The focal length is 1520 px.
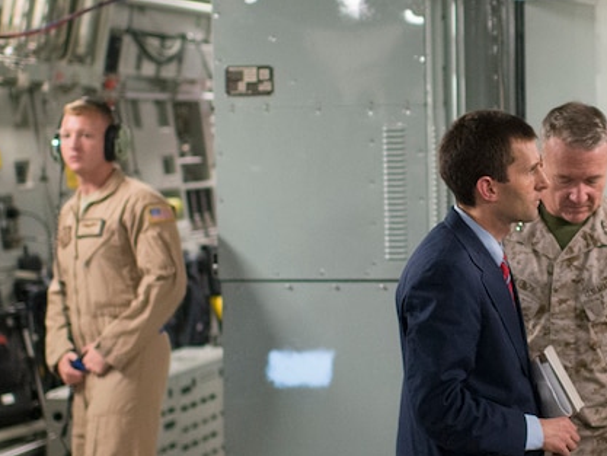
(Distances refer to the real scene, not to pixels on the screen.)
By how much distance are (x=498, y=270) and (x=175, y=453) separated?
4.71 m

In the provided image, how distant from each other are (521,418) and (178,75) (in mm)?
6810

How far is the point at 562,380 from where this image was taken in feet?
11.5

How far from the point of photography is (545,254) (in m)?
4.25

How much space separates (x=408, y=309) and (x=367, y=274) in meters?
1.94

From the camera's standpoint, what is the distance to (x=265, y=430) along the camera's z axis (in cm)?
544

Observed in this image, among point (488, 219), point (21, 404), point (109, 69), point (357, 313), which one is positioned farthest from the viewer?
point (109, 69)

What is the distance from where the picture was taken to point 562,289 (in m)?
4.20

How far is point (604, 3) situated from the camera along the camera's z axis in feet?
18.8

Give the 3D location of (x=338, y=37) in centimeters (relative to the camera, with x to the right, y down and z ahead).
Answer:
(12, -66, 534)

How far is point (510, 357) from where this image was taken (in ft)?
11.3

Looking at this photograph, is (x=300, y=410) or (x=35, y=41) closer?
(x=300, y=410)

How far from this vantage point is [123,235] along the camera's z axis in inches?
216

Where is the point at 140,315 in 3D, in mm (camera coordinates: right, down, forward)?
(-571, 308, 5379)

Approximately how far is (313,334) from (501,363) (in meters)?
2.00

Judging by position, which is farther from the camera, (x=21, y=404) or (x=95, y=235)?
(x=21, y=404)

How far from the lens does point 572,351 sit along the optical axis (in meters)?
4.20

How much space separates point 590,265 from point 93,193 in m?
2.09

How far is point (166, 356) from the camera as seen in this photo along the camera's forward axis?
5.55 m

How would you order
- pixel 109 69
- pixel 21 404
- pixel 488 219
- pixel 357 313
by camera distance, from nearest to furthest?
1. pixel 488 219
2. pixel 357 313
3. pixel 21 404
4. pixel 109 69

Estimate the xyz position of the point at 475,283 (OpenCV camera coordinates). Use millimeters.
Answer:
(382, 123, 3365)

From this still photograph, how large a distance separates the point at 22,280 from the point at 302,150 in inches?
122

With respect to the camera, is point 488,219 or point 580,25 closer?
point 488,219
